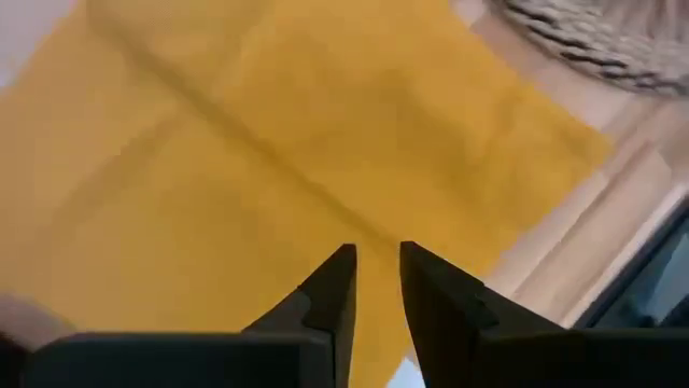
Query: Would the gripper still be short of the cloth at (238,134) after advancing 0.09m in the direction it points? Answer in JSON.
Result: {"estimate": false}
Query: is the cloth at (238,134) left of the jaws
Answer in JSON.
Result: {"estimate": true}
